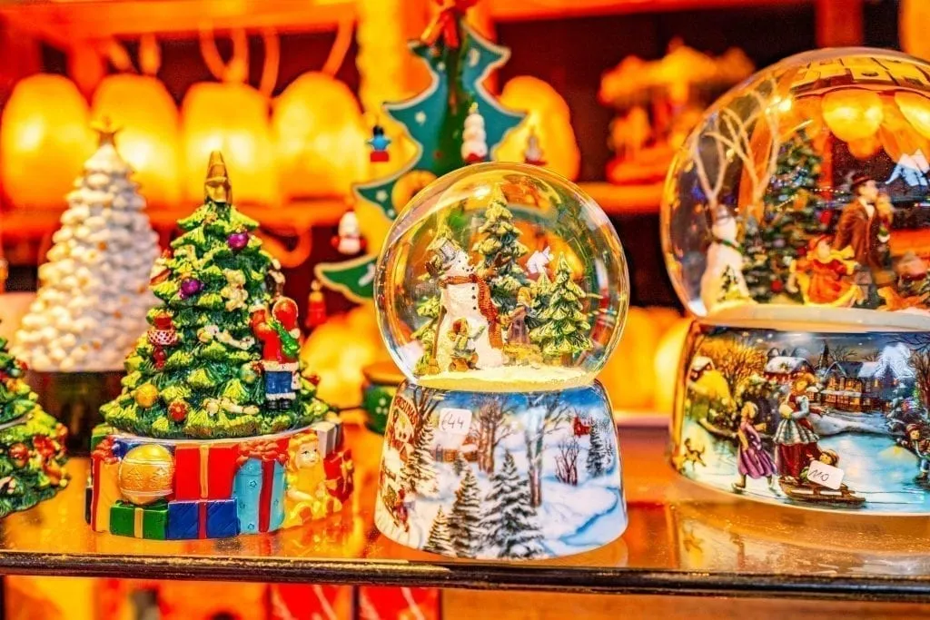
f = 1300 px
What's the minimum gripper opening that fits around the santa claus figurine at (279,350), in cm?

1.5

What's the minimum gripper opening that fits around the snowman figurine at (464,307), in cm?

2.1

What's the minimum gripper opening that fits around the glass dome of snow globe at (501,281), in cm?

9.4

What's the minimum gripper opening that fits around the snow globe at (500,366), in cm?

7.6

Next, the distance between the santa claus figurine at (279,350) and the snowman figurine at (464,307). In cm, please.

7.5

